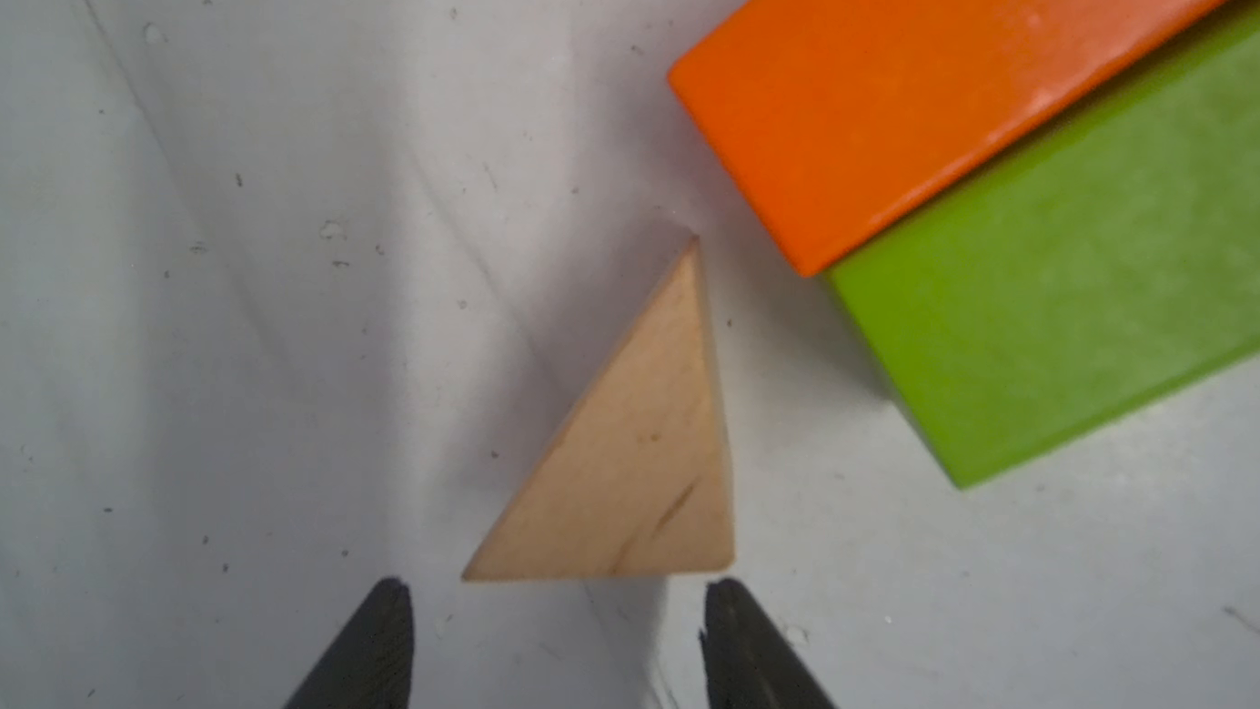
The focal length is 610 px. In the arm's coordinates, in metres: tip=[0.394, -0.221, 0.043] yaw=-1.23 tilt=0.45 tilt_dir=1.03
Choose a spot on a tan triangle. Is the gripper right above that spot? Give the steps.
Tan triangle: pixel (619, 504)
Going straight down, the gripper lands at: (600, 534)
Gap right in the picture ≈ 0.010 m
Gap up in the picture ≈ 0.021 m
Picture right, in the arm's axes = (cos(yaw), sin(yaw)) = (cos(-1.23), sin(-1.23)) = (0.334, -0.942)
Picture up, in the arm's axes = (-sin(yaw), cos(yaw)) = (0.942, 0.334)
Move = gap right × picture right + gap up × picture up = 0.010 × (0.334, -0.942) + 0.021 × (0.942, 0.334) = (0.023, -0.002) m
New position = tip + move = (0.394, -0.221) + (0.023, -0.002) = (0.417, -0.223) m
Length of the move = √(0.023² + (-0.002)²) = 0.023 m
Lined up (within 0.02 m)? 0.023 ≥ 0.02, so no
